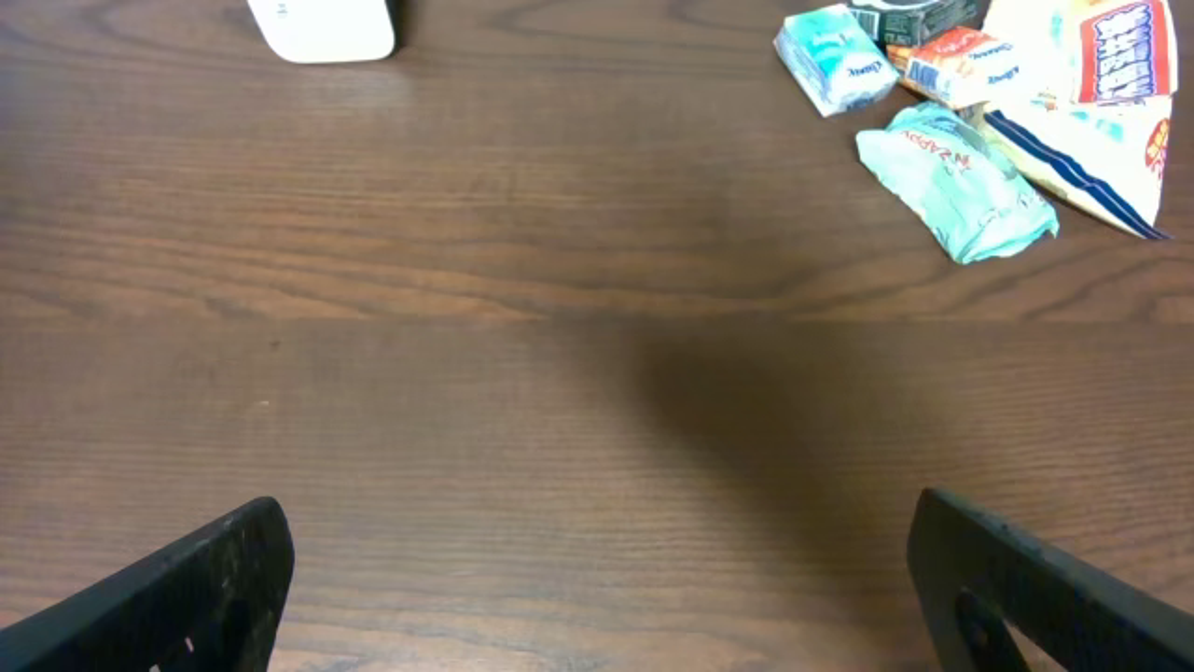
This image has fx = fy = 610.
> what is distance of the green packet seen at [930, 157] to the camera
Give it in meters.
0.363 m
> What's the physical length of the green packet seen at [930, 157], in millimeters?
110 mm
